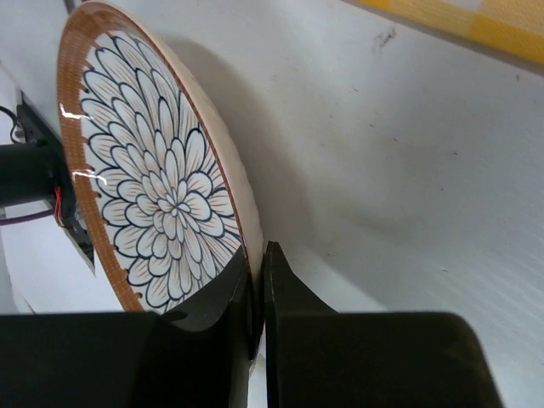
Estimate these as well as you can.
**Question:** how far is the spot at [481, 126] from the spot at [191, 252] in real life
**Answer:** A straight line from the spot at [191, 252] to the spot at [481, 126] would be 168 mm long.

**Question:** I need the actual distance from the spot at [294, 93] to the spot at [85, 31], not the on-screen one.
**Answer:** The distance of the spot at [294, 93] from the spot at [85, 31] is about 125 mm.

**Question:** closest to cam between the spot at [85, 31] and the spot at [518, 309]?
**Answer:** Of the two, the spot at [85, 31] and the spot at [518, 309], the one nearest the camera is the spot at [518, 309].

**Question:** please estimate depth for the spot at [294, 93]
**Answer:** The depth at the spot at [294, 93] is 145 mm.

**Question:** Find which of the spot at [45, 174] and the spot at [384, 158] lies farther from the camera.
**Answer:** Between the spot at [384, 158] and the spot at [45, 174], the one that lies farther from the camera is the spot at [45, 174].

**Question:** I'd like the distance from the camera to the spot at [481, 126].
**Answer:** The distance from the camera to the spot at [481, 126] is 103 mm.

